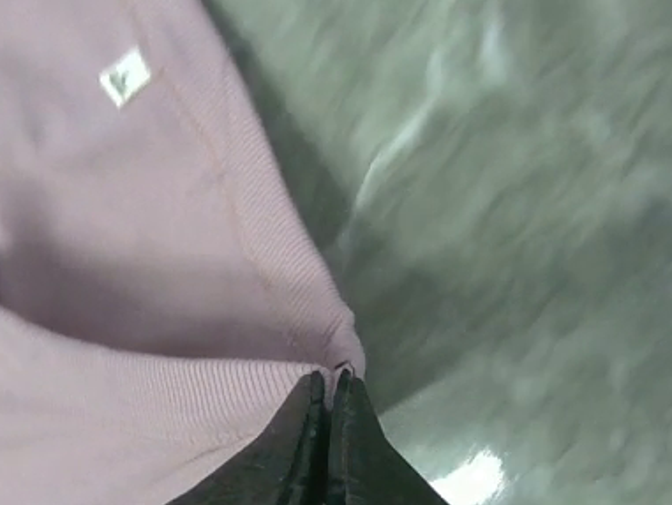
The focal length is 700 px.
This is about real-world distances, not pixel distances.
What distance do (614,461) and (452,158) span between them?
97 mm

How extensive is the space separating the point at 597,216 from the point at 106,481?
0.591 ft

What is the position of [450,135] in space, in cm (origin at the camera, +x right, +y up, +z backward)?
(3.2, 3.2, -19.4)

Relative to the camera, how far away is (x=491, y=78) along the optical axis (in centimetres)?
18.9

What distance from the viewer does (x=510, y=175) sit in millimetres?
190

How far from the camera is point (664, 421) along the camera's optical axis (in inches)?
7.24

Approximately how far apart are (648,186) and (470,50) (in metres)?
0.059

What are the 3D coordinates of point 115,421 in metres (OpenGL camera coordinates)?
(-0.073, -0.056, -0.228)

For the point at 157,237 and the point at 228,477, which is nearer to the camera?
the point at 228,477

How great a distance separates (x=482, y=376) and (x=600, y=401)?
33 mm

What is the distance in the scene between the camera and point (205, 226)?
0.705ft

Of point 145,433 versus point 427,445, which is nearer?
point 427,445

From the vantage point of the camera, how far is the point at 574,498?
0.193 meters

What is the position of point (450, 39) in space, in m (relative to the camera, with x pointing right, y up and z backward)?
(0.031, 0.057, -0.191)

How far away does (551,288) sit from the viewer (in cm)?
19.0

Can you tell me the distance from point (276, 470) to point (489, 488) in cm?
12.7

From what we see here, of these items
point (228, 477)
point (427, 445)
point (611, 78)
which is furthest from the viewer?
point (427, 445)

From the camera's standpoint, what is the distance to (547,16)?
184 mm

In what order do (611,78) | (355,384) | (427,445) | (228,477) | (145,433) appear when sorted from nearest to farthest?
(228,477), (355,384), (611,78), (427,445), (145,433)

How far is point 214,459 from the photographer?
222 mm

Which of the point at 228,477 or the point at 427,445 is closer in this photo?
the point at 228,477

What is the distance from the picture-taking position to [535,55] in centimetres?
18.6

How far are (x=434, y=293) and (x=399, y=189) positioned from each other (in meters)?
0.031
